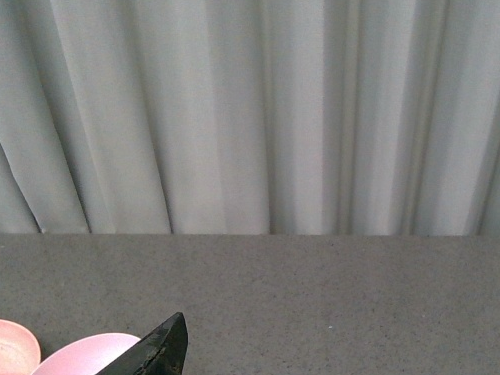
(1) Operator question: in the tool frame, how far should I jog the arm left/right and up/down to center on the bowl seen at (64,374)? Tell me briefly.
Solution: Shift 257 mm to the left and 254 mm down.
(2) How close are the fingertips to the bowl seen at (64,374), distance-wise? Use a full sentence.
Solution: The distance from the fingertips to the bowl seen at (64,374) is 412 mm.
